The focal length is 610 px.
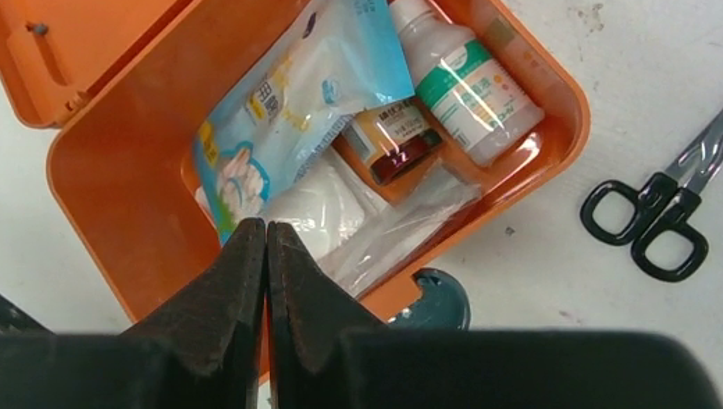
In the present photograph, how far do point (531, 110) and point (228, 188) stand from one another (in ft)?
0.58

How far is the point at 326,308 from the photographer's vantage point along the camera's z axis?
8.9 centimetres

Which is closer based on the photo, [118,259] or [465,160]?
[118,259]

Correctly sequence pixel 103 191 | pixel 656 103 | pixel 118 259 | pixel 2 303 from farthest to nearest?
pixel 2 303, pixel 656 103, pixel 103 191, pixel 118 259

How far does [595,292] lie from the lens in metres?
0.35

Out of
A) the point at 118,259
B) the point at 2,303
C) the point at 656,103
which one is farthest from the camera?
the point at 2,303

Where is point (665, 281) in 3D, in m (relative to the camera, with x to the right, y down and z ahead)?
(0.157, 0.039, 0.344)

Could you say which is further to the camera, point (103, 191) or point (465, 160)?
point (465, 160)

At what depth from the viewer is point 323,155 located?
0.36m

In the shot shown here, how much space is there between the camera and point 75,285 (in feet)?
1.41

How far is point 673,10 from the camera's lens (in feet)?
1.11

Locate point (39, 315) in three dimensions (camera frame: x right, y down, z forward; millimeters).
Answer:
(-245, 85, 438)

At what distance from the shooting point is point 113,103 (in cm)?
28.8

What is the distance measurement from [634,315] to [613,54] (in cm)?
14.1

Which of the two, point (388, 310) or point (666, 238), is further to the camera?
point (666, 238)

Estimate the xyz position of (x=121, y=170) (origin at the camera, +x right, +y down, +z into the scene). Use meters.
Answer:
(-0.140, -0.019, 0.338)

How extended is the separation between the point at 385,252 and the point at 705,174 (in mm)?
170

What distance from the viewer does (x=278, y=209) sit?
36.9 cm

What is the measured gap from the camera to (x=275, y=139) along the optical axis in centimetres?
32.7

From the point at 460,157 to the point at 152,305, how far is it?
7.39 inches

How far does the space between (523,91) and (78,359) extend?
1.035 ft

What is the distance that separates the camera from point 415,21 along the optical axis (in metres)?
0.33

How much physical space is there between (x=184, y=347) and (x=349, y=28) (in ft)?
0.83
